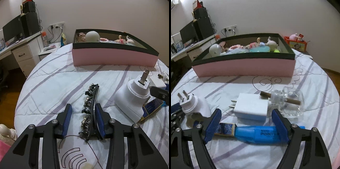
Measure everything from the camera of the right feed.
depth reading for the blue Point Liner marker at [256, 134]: 9.2 centimeters
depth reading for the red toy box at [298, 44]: 80.1 centimeters
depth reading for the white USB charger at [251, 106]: 11.4 centimeters
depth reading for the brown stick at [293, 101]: 11.2 centimeters
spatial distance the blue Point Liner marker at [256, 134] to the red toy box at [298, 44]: 121.2 centimeters
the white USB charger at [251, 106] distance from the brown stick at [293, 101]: 6.9 centimeters
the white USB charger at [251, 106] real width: 4.8 centimeters
